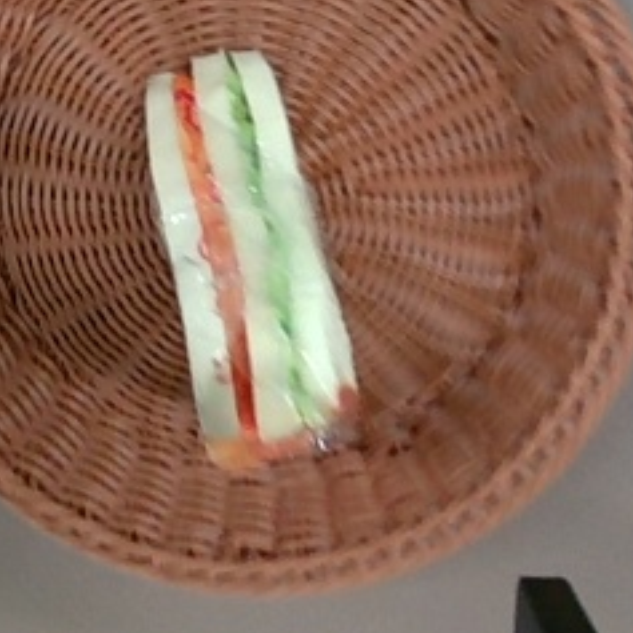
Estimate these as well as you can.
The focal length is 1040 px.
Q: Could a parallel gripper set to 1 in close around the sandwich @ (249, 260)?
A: No.
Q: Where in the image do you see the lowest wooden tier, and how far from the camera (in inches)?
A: Lowest wooden tier not found.
